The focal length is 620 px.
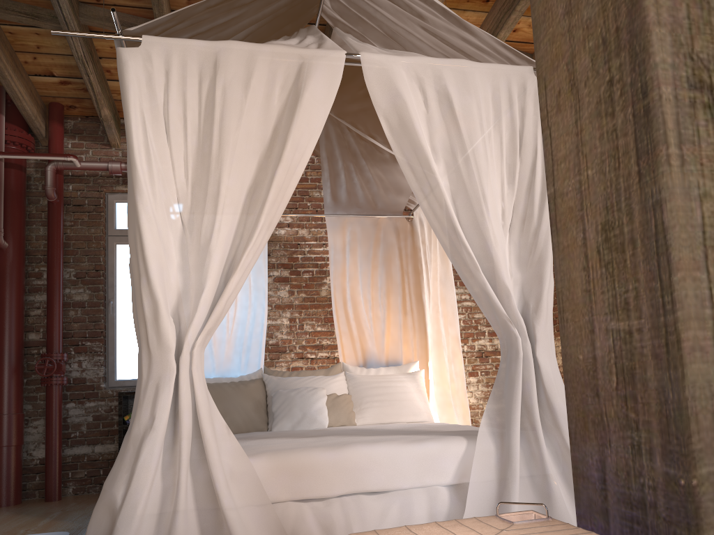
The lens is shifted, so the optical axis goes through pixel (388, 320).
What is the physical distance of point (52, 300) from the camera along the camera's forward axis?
16.8 feet

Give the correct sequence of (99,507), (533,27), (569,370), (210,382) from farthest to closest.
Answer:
(210,382), (99,507), (533,27), (569,370)

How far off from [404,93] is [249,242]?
2.93 ft

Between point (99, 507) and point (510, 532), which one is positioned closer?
point (510, 532)

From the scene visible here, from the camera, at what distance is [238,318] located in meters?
4.43

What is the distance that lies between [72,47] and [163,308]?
9.98ft

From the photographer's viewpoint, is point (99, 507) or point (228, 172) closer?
point (99, 507)

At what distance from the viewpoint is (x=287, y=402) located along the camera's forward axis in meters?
4.04

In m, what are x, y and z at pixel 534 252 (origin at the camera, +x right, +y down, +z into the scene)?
(0.62, -0.29, 2.60)

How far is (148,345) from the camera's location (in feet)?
7.20

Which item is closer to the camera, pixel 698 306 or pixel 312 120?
pixel 698 306

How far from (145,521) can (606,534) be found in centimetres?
169

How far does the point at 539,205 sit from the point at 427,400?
2137 mm

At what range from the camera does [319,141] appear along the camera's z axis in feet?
13.9

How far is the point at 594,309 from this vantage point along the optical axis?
0.91 m

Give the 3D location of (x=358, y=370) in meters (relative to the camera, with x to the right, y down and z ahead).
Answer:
(-0.22, 0.37, 4.59)

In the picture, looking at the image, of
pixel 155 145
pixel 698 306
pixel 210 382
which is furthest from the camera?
pixel 210 382

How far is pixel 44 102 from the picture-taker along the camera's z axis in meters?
5.34

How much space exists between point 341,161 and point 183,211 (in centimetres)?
218

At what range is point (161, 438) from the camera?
2128 millimetres

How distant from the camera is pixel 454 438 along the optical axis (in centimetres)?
262

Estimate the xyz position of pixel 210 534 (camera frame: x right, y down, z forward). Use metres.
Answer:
(-0.62, 0.75, 2.15)

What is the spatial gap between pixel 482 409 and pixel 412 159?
13.3 ft
